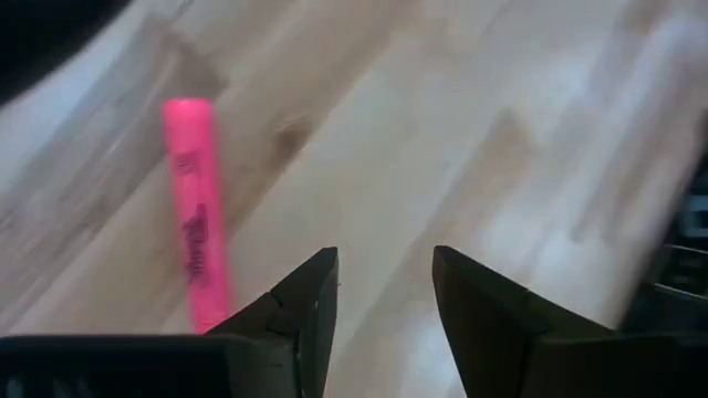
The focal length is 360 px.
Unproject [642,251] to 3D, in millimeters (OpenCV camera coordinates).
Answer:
(271, 47, 336)

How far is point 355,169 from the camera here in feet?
0.63

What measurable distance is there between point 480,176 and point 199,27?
179 mm

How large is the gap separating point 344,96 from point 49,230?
13.9 cm

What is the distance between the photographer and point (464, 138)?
0.736 ft

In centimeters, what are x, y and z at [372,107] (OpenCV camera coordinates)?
(0.9, -5.1, 19.4)

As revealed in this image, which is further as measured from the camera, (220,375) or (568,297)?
(568,297)

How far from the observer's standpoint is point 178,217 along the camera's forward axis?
156mm

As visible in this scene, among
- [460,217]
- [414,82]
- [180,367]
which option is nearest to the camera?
[180,367]

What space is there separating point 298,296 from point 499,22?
232mm

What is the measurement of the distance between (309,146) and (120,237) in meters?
0.09

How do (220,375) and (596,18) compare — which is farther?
(596,18)

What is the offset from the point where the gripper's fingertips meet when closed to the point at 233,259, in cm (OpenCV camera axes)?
(-6.7, 0.8, 5.8)

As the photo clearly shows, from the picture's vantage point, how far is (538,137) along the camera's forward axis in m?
0.26

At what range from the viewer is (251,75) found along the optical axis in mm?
164

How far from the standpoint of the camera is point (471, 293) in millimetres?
79

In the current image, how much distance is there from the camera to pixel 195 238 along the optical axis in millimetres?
146

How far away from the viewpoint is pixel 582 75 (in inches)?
10.73

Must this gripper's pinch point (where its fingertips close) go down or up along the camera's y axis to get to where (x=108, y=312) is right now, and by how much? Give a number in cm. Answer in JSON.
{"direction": "down", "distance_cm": 2.7}

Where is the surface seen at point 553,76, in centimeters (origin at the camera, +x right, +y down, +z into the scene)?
(14.3, -9.1, 25.8)

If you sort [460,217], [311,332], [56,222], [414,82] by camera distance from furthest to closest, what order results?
[460,217], [414,82], [56,222], [311,332]

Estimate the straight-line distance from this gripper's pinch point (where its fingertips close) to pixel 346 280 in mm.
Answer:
91

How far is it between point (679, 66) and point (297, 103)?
38.2cm

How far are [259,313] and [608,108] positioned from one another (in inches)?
13.16

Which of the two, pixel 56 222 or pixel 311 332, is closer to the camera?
pixel 311 332

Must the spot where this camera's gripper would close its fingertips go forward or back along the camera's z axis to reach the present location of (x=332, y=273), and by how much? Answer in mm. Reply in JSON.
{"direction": "back", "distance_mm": 21}

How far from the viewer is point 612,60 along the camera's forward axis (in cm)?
28.8
